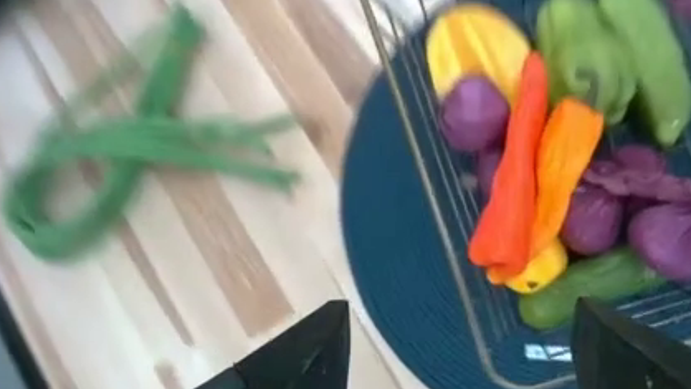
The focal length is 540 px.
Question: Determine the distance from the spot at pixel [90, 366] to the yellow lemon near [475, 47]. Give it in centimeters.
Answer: ~42.6 centimeters

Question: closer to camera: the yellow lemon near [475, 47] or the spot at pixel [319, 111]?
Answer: the yellow lemon near [475, 47]

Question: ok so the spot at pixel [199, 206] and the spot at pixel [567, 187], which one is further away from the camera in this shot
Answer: the spot at pixel [199, 206]

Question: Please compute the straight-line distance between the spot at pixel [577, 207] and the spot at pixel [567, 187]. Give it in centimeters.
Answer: ~2.1 centimeters

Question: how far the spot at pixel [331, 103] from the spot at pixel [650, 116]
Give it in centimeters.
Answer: ~25.1 centimeters

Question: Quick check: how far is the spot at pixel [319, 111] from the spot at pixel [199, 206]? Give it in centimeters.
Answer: ~13.5 centimeters

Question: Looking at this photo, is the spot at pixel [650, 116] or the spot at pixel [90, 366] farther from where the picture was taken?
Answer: the spot at pixel [90, 366]

